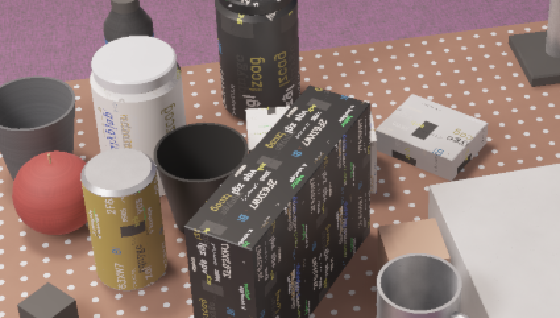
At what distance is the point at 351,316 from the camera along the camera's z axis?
1.21 meters

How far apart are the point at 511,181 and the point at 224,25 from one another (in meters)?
0.34

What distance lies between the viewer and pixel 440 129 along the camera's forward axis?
1371mm

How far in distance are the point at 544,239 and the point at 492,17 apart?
5.549ft

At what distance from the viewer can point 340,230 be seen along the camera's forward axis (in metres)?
1.22

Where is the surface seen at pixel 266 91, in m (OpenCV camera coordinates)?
(-0.014, -0.071, 1.405)

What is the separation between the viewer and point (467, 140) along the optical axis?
135.6 cm

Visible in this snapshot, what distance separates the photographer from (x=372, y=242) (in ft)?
4.22

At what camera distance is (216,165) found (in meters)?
1.32

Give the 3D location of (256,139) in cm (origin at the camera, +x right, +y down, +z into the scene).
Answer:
(-2.3, -1.9, 130.7)

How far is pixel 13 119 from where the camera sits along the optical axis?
4.543 ft

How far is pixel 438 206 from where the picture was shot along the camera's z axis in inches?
48.40

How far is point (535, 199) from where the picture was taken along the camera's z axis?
4.026ft

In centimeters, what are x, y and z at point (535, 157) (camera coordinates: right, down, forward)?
(26.5, -0.1, 137.5)
